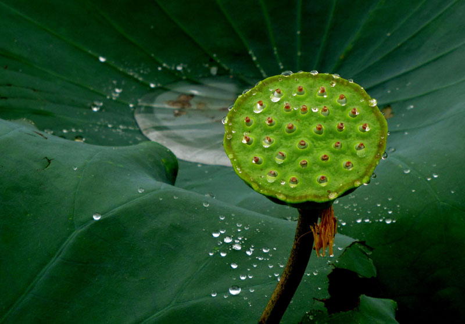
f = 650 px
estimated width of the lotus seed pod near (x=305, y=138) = 9.0 cm
